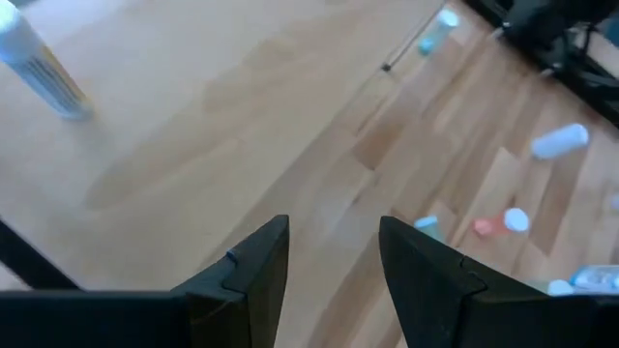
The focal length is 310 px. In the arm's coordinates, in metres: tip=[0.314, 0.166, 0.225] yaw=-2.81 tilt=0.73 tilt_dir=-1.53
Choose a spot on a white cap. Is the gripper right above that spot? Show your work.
White cap: pixel (515, 217)
Going straight down, the gripper lands at: (292, 256)
Error right in the image ≈ 0.273 m
Error up in the image ≈ 0.056 m
Image right, in the arm's axes = (cos(yaw), sin(yaw)) = (cos(-2.81), sin(-2.81)) = (-0.946, -0.326)
Image up, in the arm's axes = (-sin(yaw), cos(yaw)) = (0.326, -0.946)
Move = error right · image right + error up · image up = 0.273 · (-0.946, -0.326) + 0.056 · (0.326, -0.946) = (-0.240, -0.142) m
New position = tip + move = (0.314, 0.166) + (-0.240, -0.142) = (0.074, 0.024) m
Length of the move = √((-0.240)² + (-0.142)²) = 0.279 m
Lined up (within 0.02 m)? 0.279 ≥ 0.02, so no
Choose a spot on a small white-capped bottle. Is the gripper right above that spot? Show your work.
Small white-capped bottle: pixel (446, 22)
Going straight down, the gripper lands at: (292, 256)
Error right in the image ≈ 0.221 m
Error up in the image ≈ 0.322 m
Image right, in the arm's axes = (cos(yaw), sin(yaw)) = (cos(-2.81), sin(-2.81)) = (-0.946, -0.326)
Image up, in the arm's axes = (-sin(yaw), cos(yaw)) = (0.326, -0.946)
Move = error right · image right + error up · image up = 0.221 · (-0.946, -0.326) + 0.322 · (0.326, -0.946) = (-0.104, -0.377) m
New position = tip + move = (0.314, 0.166) + (-0.104, -0.377) = (0.210, -0.211) m
Length of the move = √((-0.104)² + (-0.377)²) = 0.391 m
Lined up (within 0.02 m)? 0.391 ≥ 0.02, so no
